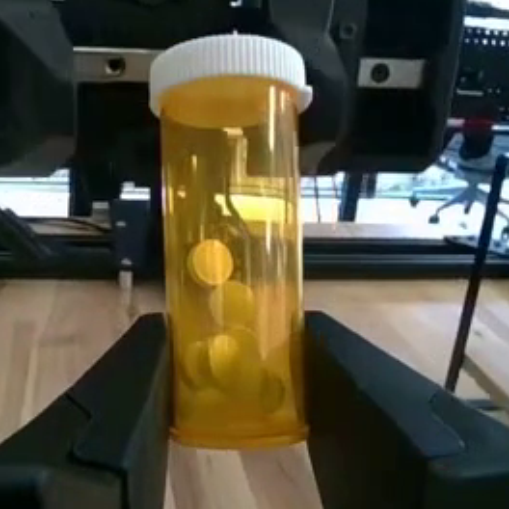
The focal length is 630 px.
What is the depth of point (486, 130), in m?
2.311
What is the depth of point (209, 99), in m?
0.102
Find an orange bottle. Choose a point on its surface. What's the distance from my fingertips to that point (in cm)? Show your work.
Where the fingertips would meet: pixel (238, 338), depth ≈ 10.9 cm
Orange bottle: pixel (228, 80), depth ≈ 10.1 cm
Ahead = object depth - fingertip depth = 10.1 - 10.9 = -0.8 cm
Right of the fingertips ≈ -0.2 cm
Down from the fingertips ≈ -4.3 cm
Distance = sqrt(ahead^2 + right^2 + down^2) = sqrt((-0.8)^2 + (-0.2)^2 + (-4.3)^2) = 4.4 cm
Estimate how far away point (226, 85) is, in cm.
10.1
